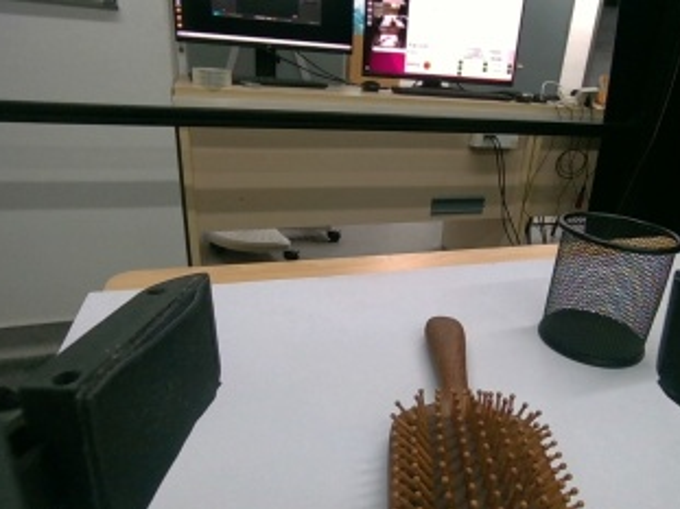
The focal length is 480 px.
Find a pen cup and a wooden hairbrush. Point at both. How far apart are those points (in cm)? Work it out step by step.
Pen cup: pixel (615, 258), depth ≈ 33.0 cm
Wooden hairbrush: pixel (475, 468), depth ≈ 21.7 cm
Gap in the image plane ≈ 15.4 cm
Depth gap = 33.0 - 21.7 = 11.3 cm
Straight-line distance = √(gap in the image plane² + depth gap²) = √(15.4² + 11.3²) = 19.1 cm
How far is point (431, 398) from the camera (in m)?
0.31
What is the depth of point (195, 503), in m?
0.23
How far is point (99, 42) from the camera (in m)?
1.15
